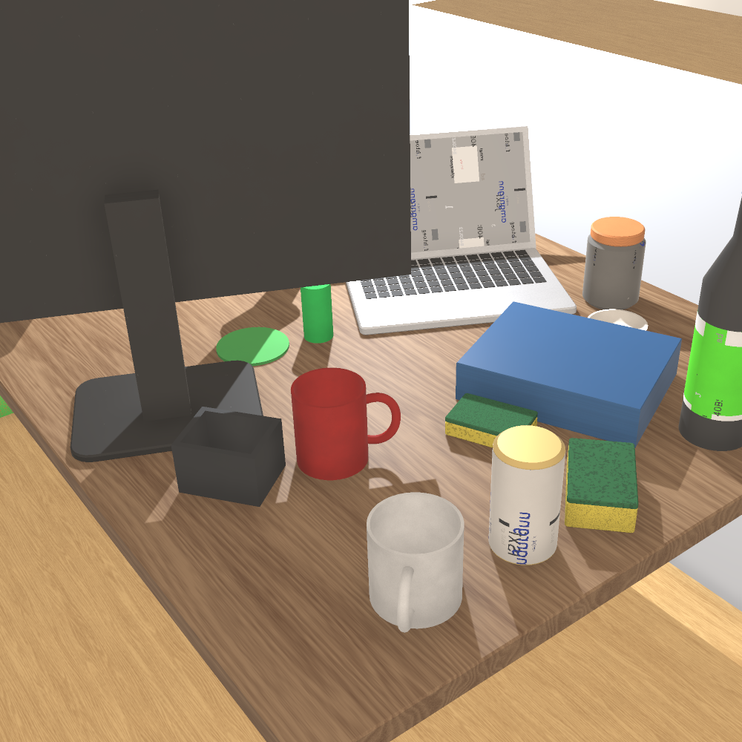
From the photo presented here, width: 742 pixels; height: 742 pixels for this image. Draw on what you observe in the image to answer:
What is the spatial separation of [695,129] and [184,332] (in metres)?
0.831

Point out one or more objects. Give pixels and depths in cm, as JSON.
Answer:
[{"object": "mug", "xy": [337, 427], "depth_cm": 102.3}, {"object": "can", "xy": [526, 494], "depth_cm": 88.7}]

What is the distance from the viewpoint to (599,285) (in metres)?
1.345

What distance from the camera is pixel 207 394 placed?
1192 millimetres

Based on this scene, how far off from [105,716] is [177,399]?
74.0 centimetres

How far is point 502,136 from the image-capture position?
1.492m

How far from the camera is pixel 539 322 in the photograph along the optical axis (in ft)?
4.048

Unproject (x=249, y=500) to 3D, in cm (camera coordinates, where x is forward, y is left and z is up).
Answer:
(102.2, 12.6, -13.5)

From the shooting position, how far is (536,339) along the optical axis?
1.198 meters

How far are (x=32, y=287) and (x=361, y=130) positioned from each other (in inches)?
15.47

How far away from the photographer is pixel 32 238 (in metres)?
1.035

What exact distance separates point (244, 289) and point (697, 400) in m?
0.515

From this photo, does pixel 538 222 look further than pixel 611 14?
No

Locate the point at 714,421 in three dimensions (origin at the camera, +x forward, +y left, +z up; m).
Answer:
(1.064, -0.372, -0.054)

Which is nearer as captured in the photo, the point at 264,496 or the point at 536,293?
the point at 264,496

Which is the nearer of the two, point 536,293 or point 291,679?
point 291,679

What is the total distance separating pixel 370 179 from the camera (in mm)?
1078

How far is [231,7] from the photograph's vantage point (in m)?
0.957
